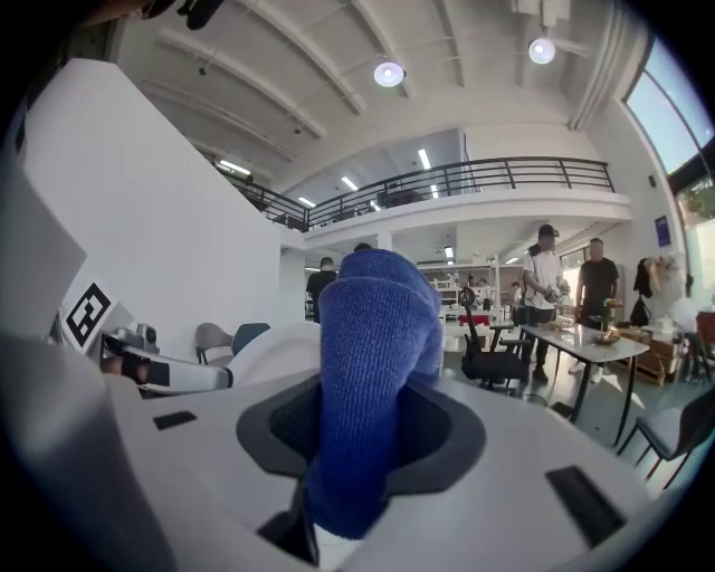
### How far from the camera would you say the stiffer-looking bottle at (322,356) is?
This photo doesn't show any stiffer-looking bottle.

### Compute the depth of the cloth at (373,356) in camera coordinates.
Estimated at 0.3 ft.

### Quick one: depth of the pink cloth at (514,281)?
I can't answer that: there isn't a pink cloth in the photo.

